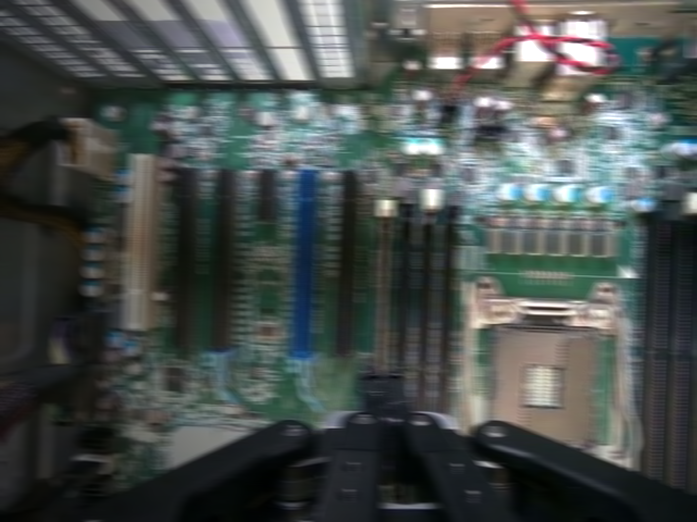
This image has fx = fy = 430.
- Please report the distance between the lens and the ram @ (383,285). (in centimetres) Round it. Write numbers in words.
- twenty-one centimetres
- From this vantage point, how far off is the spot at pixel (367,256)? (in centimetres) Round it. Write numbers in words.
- twenty-one centimetres
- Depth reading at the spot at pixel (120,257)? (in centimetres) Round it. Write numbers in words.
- twenty-two centimetres
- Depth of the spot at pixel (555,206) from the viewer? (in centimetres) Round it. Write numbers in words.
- twenty centimetres
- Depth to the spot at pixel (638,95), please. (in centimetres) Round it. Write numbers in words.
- twenty centimetres
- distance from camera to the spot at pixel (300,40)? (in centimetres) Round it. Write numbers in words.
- seventeen centimetres
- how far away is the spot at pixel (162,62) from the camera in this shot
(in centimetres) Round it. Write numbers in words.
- nineteen centimetres
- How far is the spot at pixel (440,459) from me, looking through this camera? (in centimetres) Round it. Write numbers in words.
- nine centimetres
